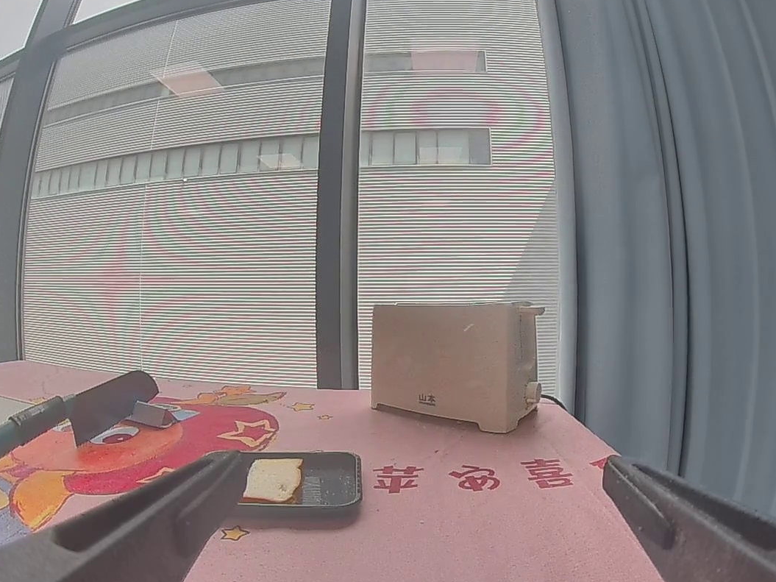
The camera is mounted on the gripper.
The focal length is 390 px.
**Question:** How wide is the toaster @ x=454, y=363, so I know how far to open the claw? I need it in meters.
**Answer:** Close to 0.151 m.

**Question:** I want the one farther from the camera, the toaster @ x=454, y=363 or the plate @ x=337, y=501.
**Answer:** The toaster is more distant.

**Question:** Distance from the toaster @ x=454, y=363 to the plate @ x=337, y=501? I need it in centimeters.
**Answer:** They're about 24.3 cm apart.

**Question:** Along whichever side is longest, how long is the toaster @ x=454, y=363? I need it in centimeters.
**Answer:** It's 23.7 cm long.

